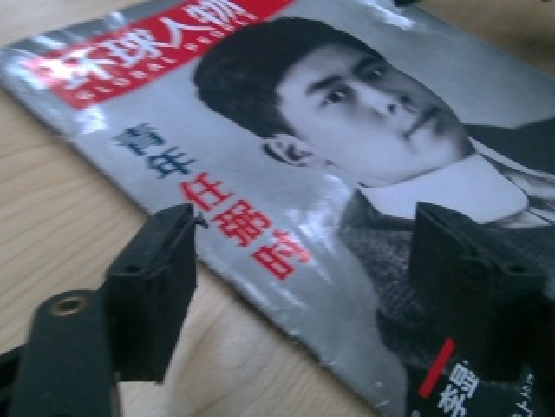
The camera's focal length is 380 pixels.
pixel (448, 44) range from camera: 236 mm
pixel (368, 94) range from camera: 197 mm
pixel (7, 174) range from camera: 152 mm
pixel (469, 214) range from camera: 156 mm
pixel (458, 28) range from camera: 249 mm
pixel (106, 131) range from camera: 165 mm
